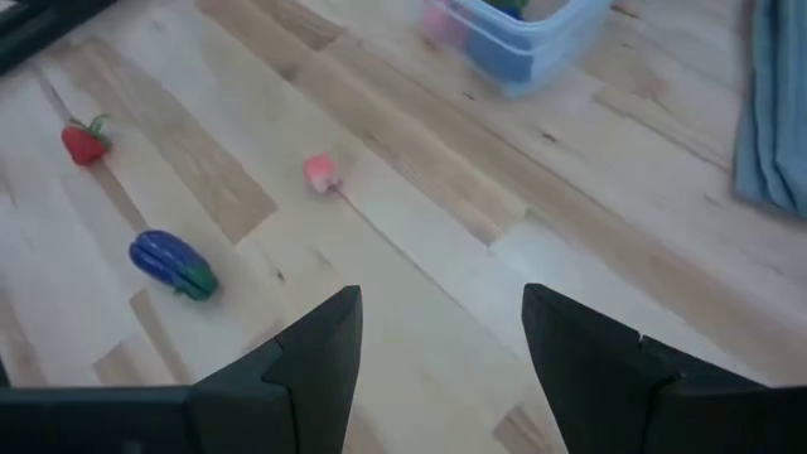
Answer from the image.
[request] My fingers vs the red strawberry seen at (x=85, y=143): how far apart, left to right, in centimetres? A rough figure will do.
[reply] 31 centimetres left
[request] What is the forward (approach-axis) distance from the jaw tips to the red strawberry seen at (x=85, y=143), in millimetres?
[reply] 281 millimetres
